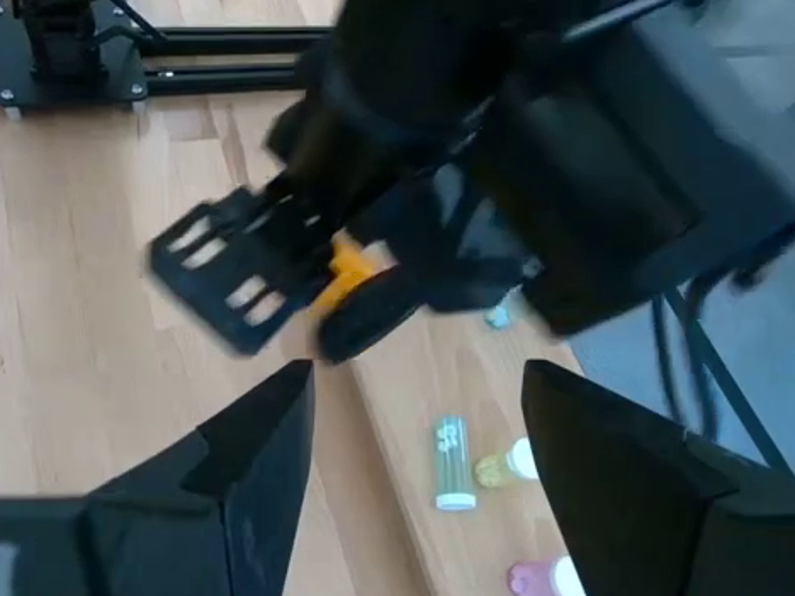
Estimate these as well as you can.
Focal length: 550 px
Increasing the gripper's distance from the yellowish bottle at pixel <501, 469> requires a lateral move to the left.
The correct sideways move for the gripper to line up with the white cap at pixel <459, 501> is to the right.
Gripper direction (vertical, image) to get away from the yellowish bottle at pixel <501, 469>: up.
